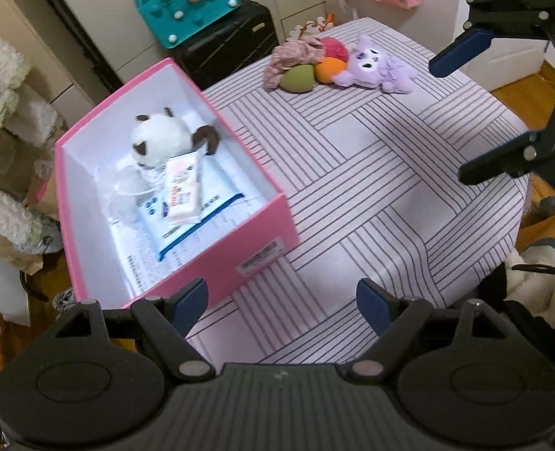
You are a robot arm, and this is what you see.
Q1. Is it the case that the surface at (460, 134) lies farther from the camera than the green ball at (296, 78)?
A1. No

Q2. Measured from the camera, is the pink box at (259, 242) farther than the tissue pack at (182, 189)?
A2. No

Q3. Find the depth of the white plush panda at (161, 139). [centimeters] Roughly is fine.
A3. 34

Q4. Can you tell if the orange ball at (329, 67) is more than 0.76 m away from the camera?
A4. No

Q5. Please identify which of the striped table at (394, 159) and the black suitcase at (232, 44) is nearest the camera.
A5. striped table

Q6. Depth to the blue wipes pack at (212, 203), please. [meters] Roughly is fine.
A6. 0.33

